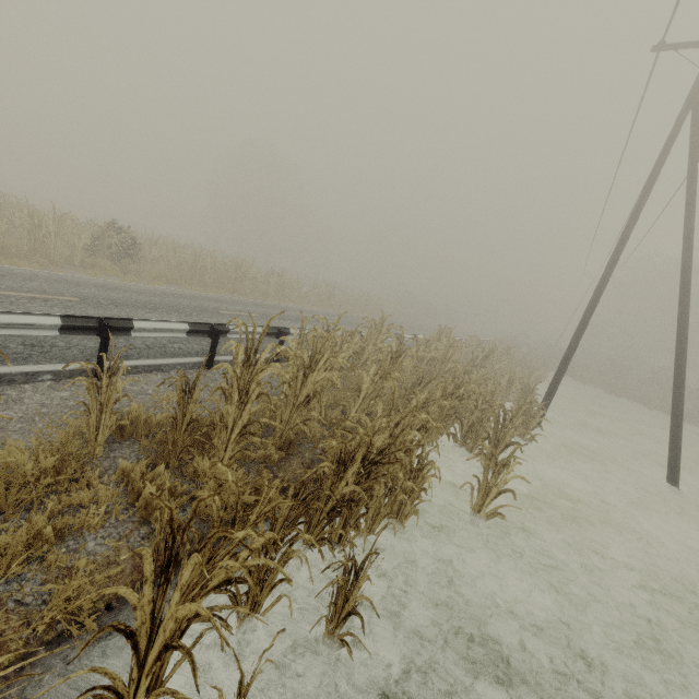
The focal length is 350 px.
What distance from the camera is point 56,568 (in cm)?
264

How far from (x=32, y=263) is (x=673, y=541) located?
19294 mm

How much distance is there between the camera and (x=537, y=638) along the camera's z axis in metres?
4.00

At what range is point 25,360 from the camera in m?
5.00

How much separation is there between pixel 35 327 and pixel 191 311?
5907 millimetres

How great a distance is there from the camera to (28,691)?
2.14 metres

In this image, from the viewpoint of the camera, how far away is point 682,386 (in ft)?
32.9

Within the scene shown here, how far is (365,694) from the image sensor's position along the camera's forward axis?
9.48 feet

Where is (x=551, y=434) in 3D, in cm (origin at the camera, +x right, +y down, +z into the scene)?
(774, 325, 1342)

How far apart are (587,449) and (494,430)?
829 centimetres

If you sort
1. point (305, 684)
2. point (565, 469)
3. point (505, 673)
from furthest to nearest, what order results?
point (565, 469) → point (505, 673) → point (305, 684)

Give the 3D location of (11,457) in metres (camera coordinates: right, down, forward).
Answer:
(-2.67, 0.85, 2.76)

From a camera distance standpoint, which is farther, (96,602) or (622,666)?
(622,666)

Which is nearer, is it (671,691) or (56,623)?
(56,623)

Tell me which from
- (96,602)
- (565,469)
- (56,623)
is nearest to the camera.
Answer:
(56,623)

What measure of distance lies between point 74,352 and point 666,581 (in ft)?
35.0

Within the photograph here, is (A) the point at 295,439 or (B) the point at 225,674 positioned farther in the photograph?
(A) the point at 295,439

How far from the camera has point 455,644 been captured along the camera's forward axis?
3584mm

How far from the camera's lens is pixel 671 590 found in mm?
5770

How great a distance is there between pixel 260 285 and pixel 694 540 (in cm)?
2126

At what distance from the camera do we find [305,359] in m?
4.88

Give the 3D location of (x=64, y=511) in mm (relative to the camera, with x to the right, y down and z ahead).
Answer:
(-2498, 1424, 3068)

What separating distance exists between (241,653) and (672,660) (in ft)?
17.3
